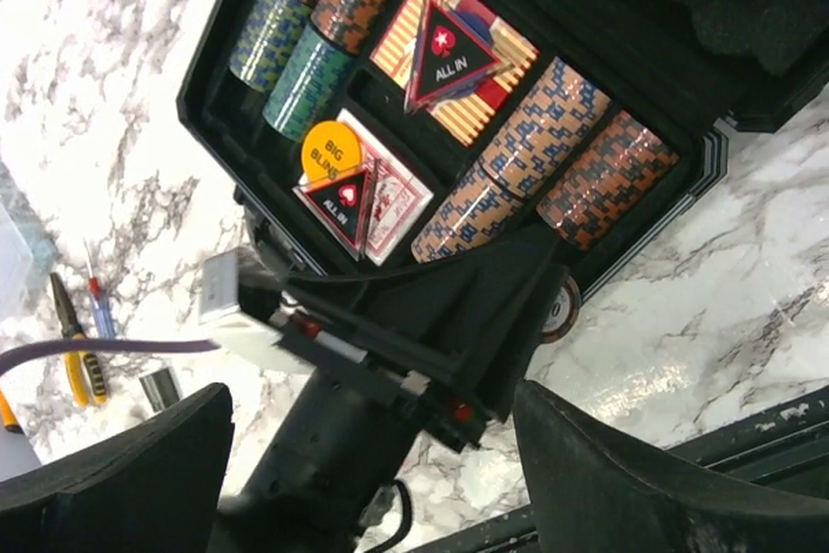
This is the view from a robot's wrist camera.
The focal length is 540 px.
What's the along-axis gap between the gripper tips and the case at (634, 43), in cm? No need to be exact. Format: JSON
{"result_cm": 17}
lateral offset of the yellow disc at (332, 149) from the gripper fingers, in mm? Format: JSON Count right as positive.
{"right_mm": -35}
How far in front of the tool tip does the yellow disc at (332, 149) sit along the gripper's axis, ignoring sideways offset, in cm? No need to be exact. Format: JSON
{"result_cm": 25}
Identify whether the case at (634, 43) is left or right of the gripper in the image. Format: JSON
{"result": "right"}
